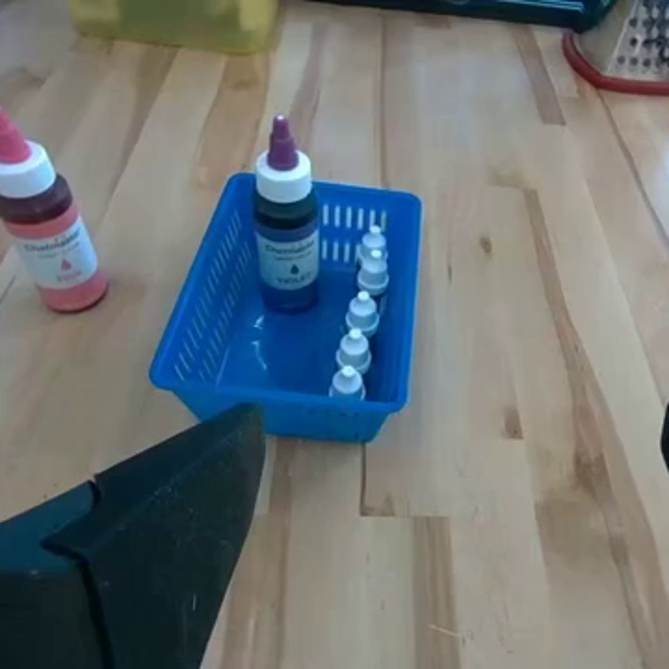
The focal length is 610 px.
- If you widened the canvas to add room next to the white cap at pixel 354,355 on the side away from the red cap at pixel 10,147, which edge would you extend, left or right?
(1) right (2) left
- 1
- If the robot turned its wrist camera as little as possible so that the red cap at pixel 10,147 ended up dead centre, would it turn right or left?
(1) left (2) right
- 1
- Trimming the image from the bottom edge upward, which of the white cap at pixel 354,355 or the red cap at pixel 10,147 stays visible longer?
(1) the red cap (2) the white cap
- 1
